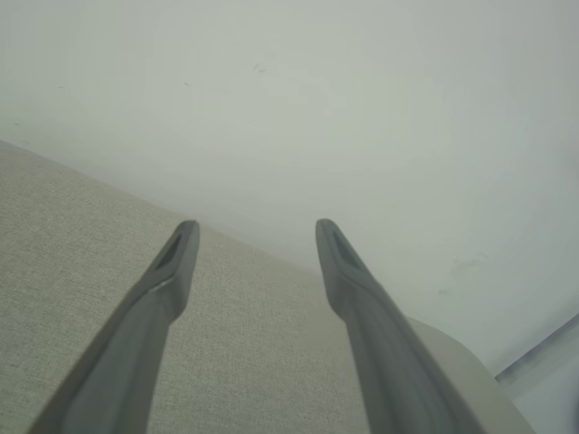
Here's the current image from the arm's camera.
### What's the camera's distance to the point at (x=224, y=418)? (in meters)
0.239

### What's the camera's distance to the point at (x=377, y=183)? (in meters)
0.691

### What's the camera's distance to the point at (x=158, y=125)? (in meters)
0.561

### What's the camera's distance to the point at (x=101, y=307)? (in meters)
0.251

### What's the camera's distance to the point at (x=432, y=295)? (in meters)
0.882

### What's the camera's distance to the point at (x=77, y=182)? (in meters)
0.386

